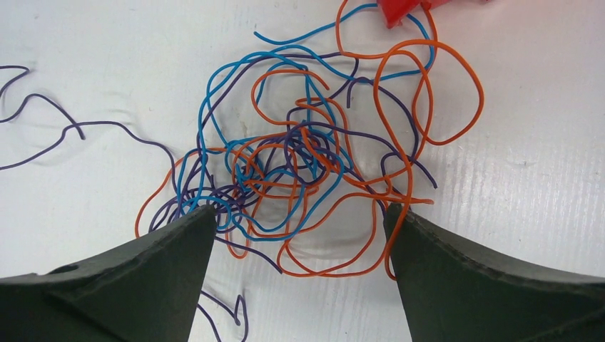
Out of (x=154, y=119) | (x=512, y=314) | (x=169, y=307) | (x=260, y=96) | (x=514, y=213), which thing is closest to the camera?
(x=512, y=314)

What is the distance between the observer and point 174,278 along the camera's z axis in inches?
4.02

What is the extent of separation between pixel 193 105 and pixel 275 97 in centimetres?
5.9

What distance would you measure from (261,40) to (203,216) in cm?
12.3

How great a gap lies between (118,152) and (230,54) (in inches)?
4.41

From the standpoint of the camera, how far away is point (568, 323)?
0.166ft

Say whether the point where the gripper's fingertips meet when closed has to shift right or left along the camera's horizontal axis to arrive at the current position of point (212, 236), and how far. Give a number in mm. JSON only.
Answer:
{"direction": "left", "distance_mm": 40}

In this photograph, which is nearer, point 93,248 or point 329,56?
point 329,56

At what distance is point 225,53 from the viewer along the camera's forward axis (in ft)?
0.67

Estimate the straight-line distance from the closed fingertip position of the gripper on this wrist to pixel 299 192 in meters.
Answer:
0.04

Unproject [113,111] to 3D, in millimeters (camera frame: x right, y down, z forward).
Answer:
(-138, -44, 228)

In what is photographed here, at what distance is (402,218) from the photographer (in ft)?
0.41

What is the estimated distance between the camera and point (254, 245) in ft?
0.67

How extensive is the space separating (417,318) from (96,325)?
98 mm

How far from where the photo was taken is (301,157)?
18.7 centimetres

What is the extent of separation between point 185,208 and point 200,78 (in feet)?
0.29

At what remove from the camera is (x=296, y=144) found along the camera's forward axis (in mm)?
184

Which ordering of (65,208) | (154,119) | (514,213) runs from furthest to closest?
(65,208) → (154,119) → (514,213)

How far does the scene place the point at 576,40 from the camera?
0.498ft

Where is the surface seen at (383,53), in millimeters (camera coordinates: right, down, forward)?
(49, -68, 177)

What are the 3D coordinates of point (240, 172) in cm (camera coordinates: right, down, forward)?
(-3.8, 0.1, 19.8)

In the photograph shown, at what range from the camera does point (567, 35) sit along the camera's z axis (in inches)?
6.02

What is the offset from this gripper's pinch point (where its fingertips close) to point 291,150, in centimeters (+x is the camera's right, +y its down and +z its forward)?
(-0.3, -3.0, 3.3)

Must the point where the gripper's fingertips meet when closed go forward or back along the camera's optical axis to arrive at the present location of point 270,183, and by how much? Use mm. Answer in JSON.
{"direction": "forward", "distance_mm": 40}

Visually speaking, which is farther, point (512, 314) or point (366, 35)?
point (366, 35)

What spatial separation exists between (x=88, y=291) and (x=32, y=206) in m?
0.26

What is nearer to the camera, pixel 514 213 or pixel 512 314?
pixel 512 314
